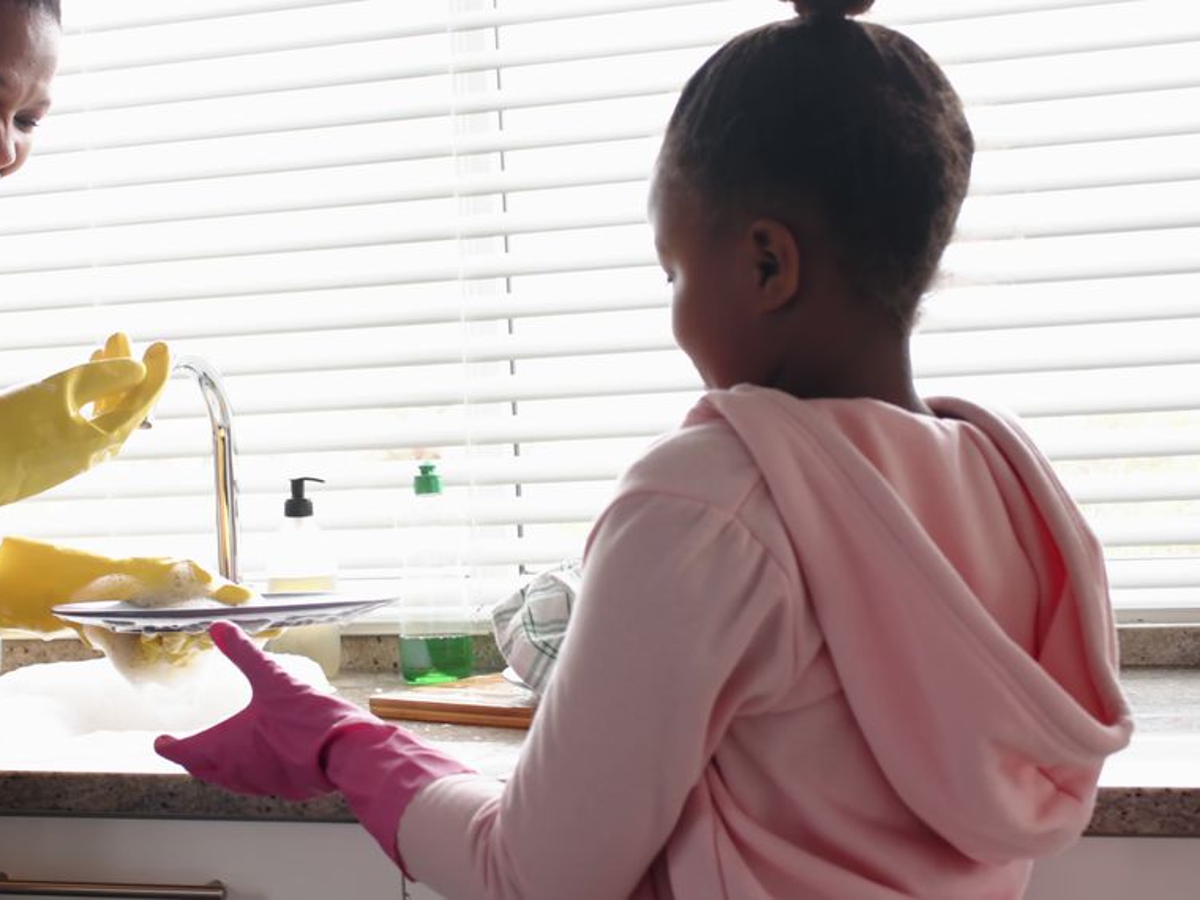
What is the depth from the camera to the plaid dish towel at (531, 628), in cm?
147.9
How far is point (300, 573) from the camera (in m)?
1.737
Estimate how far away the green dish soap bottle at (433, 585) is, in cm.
176.3
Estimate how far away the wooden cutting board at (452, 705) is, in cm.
151.4
